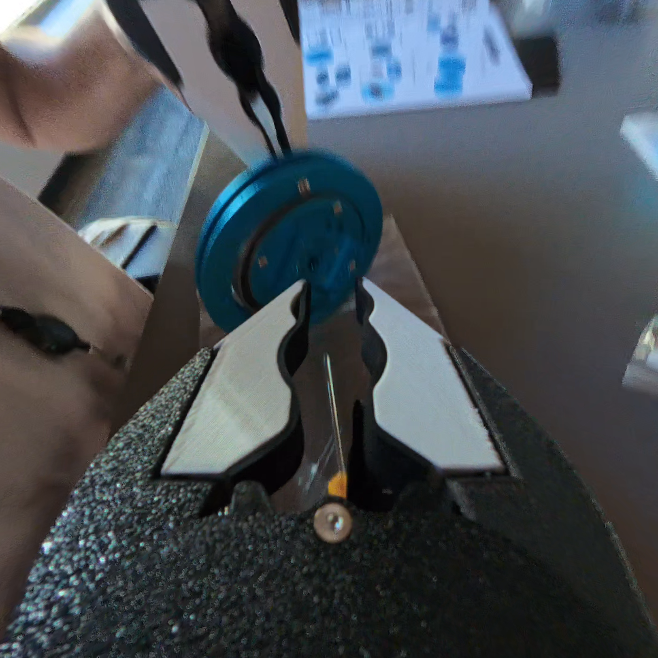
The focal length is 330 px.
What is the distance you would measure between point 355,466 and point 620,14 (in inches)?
24.96

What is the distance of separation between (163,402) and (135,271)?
43.9cm

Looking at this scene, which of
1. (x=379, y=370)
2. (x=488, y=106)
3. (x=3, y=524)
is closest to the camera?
(x=379, y=370)

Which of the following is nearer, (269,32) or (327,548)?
(327,548)

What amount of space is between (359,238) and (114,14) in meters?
0.152

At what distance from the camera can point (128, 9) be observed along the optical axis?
14.4 centimetres

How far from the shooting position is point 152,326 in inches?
10.32

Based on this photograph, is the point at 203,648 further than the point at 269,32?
No

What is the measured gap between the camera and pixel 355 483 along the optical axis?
0.634ft

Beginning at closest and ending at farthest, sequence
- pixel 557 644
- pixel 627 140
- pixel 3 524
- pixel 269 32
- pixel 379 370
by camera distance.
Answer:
1. pixel 557 644
2. pixel 379 370
3. pixel 269 32
4. pixel 3 524
5. pixel 627 140

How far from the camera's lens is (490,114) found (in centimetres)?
33.3

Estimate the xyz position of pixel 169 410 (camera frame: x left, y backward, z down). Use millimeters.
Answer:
(37, -77, 19)

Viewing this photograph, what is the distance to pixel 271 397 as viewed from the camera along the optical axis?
0.080 meters

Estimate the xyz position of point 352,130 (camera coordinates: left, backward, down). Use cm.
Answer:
(-2.5, -34.8, -21.9)

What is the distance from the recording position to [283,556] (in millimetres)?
49

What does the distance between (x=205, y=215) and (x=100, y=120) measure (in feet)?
0.380

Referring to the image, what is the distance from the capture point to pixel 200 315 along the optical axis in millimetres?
261

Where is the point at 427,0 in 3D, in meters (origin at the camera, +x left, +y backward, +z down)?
(-0.142, -0.446, -0.475)

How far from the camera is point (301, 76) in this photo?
160 millimetres

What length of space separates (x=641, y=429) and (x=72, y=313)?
15.59 inches

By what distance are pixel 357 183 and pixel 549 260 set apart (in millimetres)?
178

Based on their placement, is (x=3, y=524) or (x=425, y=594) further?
(x=3, y=524)

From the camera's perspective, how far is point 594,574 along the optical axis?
1.96 inches
